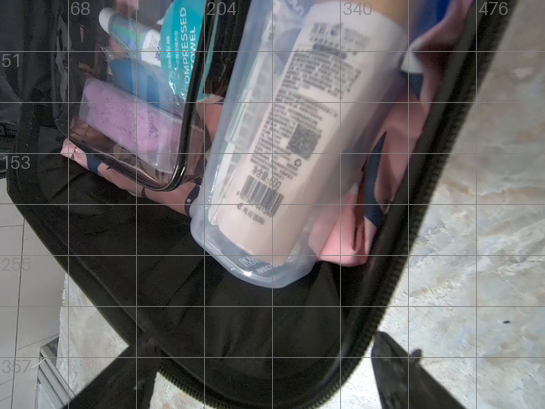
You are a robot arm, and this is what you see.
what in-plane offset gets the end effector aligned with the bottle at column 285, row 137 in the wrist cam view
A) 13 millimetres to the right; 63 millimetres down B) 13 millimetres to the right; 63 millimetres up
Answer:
B
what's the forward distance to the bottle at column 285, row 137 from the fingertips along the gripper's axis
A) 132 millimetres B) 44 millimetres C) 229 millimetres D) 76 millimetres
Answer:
B
